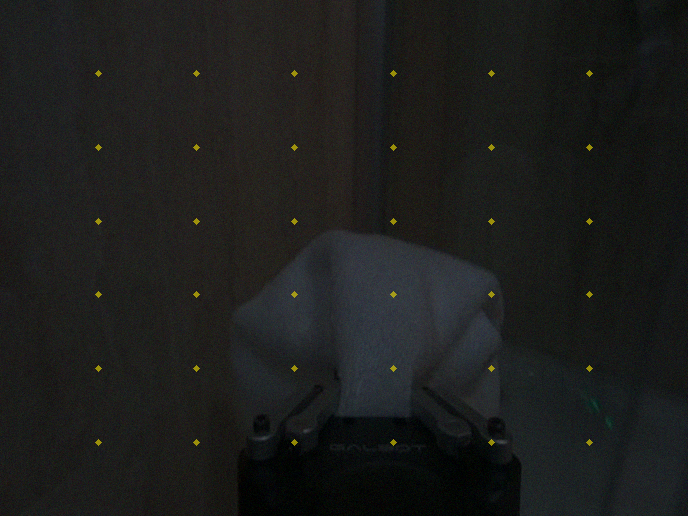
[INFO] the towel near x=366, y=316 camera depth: 0.170 m
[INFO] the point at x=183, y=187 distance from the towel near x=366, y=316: 0.190 m
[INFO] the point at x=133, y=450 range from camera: 0.273 m
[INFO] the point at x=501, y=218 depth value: 0.572 m
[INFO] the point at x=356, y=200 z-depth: 0.509 m
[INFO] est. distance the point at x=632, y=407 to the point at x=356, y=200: 0.401 m
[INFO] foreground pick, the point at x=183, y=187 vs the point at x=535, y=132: the point at x=183, y=187
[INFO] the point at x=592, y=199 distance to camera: 0.417 m
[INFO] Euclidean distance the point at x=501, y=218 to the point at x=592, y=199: 0.161 m
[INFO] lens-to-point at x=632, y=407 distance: 0.426 m
